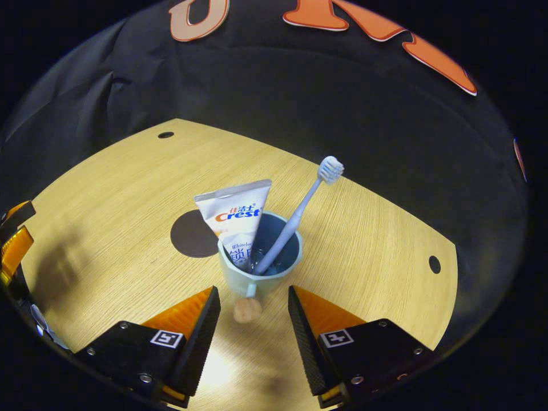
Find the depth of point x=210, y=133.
55.8 centimeters

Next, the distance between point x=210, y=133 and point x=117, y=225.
45.7 centimeters

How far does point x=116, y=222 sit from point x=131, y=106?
65.0 centimeters

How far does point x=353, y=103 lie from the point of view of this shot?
29.1 centimeters

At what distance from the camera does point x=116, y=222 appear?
25.3 centimeters

